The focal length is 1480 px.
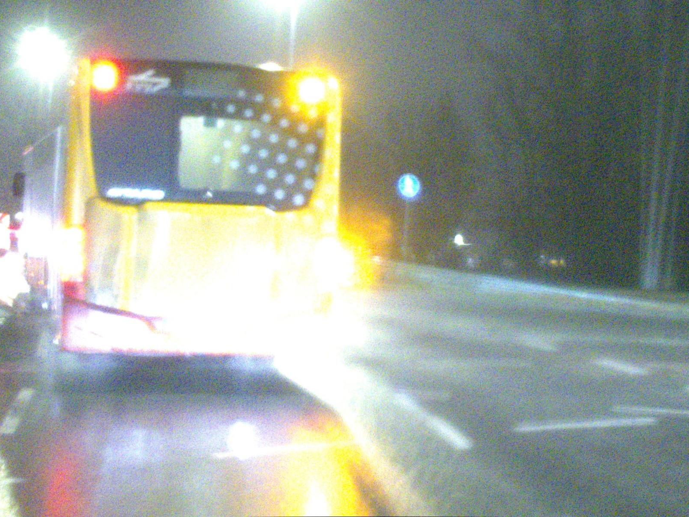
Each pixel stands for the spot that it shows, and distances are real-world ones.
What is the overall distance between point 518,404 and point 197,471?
302cm

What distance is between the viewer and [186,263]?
508 inches

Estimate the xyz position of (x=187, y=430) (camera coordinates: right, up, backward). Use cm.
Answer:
(-137, -149, -1294)

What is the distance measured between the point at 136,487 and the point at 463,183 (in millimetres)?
29595

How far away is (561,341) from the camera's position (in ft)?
70.2

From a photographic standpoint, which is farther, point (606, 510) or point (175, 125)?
point (175, 125)

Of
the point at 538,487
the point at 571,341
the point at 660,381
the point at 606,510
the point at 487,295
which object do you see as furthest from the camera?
the point at 487,295

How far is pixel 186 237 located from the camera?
12872mm

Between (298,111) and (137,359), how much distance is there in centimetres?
258

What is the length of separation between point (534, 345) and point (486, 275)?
1134cm

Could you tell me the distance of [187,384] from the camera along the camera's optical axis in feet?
42.8

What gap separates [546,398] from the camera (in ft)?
46.2

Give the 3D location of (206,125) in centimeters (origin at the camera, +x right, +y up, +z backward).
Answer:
(-120, 115, -1289)

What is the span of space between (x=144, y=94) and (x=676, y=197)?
31300mm

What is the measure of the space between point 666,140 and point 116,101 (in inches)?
1245

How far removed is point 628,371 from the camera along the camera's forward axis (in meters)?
17.5

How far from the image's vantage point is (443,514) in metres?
8.33

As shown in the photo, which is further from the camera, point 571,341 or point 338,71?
point 571,341

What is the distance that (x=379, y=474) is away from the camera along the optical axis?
943cm

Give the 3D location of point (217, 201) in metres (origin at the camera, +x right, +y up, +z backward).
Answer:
(-1.11, 0.49, -12.91)

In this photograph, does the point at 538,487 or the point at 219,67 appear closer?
the point at 538,487

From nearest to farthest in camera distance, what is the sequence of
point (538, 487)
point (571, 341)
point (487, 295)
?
point (538, 487)
point (571, 341)
point (487, 295)

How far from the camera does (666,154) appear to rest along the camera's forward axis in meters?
42.2
